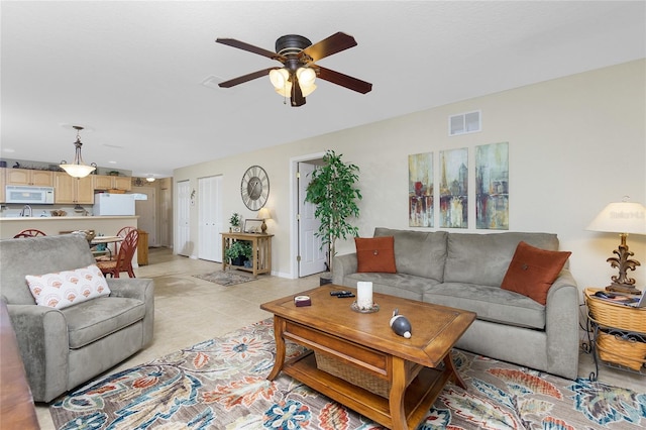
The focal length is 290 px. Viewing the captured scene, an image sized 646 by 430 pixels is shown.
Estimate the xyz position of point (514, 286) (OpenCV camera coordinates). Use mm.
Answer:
(1619, 602, 2492)

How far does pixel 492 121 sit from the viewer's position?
10.5 feet

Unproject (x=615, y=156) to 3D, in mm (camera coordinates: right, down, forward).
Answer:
(2547, -506, 2566)

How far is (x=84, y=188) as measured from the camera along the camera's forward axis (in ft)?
23.5

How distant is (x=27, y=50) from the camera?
2236 millimetres

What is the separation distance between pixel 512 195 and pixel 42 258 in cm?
429

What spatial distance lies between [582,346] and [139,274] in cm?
660

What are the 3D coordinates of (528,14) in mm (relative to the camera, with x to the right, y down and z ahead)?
(1328, -1295, 1903)

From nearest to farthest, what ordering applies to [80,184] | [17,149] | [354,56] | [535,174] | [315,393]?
[315,393], [354,56], [535,174], [17,149], [80,184]

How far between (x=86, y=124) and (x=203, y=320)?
3.23 m

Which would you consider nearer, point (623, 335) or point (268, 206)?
point (623, 335)

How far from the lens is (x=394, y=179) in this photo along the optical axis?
3930 mm

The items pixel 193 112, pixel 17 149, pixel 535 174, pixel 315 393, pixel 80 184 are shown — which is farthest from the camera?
pixel 80 184

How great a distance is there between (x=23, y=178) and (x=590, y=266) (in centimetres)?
981

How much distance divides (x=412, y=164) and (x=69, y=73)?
11.9ft

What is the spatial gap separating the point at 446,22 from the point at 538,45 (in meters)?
0.89

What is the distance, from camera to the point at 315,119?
399cm

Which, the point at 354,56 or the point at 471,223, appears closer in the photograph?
the point at 354,56

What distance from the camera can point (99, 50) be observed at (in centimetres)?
226

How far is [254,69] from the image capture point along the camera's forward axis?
8.48 ft

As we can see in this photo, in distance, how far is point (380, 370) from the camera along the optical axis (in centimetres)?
155

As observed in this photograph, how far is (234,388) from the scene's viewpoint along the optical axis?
6.59 ft

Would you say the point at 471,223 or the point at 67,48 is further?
the point at 471,223
